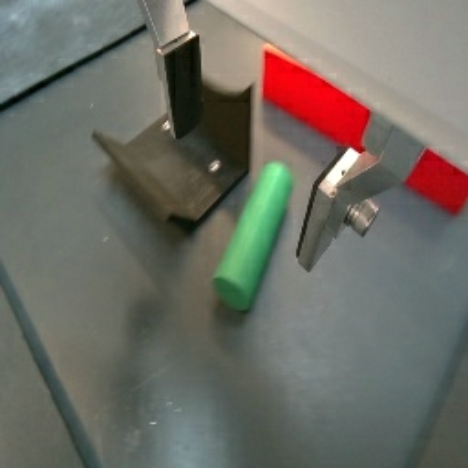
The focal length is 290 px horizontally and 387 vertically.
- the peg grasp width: 33mm
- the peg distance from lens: 224mm
